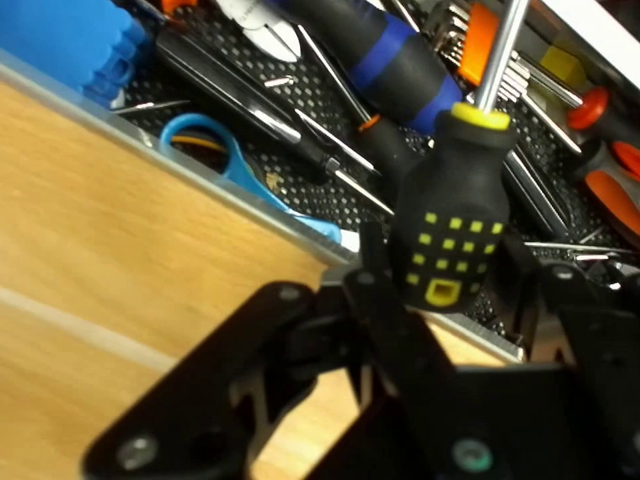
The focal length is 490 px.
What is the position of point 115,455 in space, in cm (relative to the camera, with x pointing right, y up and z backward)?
(-3.0, -3.2, -7.5)

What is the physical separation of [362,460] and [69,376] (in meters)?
0.120

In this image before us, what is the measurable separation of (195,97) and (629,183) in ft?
0.927

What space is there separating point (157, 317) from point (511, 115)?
0.264 meters

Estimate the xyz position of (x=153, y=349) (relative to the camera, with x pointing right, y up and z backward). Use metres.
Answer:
(-0.053, -0.035, -0.161)

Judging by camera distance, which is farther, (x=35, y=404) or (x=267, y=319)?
(x=35, y=404)

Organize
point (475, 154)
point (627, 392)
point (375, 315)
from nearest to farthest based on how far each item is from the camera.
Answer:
1. point (627, 392)
2. point (375, 315)
3. point (475, 154)

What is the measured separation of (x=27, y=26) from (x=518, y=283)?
0.250 meters

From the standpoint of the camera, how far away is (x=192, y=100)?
29.8 centimetres

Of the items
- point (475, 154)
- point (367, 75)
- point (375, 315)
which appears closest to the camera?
point (375, 315)

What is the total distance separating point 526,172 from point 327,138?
0.450ft

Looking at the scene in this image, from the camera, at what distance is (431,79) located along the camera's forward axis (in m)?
0.287

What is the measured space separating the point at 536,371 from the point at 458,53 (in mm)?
258

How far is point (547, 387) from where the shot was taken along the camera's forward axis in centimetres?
8.5

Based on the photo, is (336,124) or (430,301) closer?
(430,301)

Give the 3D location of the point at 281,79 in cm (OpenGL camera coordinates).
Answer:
(-2.3, 9.8, -30.2)

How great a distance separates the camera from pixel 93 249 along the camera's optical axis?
156 mm

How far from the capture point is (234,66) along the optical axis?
289 mm

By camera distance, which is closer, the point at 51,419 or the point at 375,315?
the point at 375,315

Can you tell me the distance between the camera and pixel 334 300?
11.8 cm

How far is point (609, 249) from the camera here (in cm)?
35.7

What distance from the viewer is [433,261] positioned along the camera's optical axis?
142mm

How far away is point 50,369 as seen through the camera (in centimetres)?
15.9
